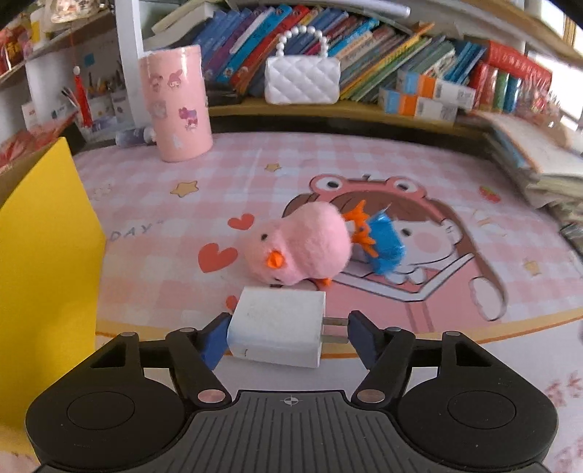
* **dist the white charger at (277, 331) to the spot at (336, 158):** 27.9 cm
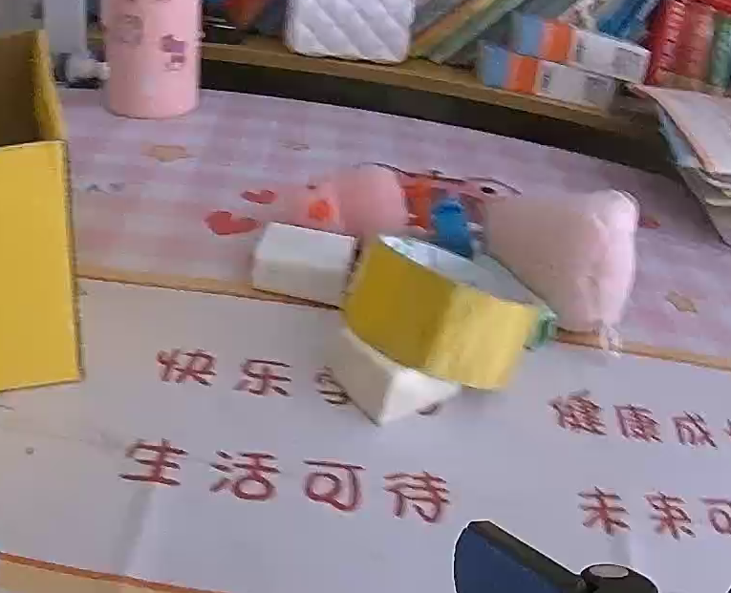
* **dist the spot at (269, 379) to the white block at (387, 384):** 5.9 cm
